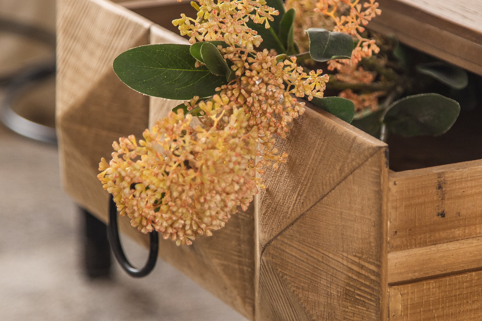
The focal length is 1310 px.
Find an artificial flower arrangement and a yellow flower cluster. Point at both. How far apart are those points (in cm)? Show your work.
Artificial flower arrangement: pixel (258, 92), depth ~ 80.0 cm
Yellow flower cluster: pixel (216, 126), depth ~ 80.1 cm
Offset in the image plane ~ 3.3 cm
Depth offset = 80.1 - 80.0 = 0.1 cm
Straight-line distance = sqrt(offset in the image plane**2 + depth offset**2) = sqrt(3.3**2 + 0.1**2) = 3.3 cm
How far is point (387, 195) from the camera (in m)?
0.766
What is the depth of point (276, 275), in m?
0.861
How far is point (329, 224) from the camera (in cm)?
80.7
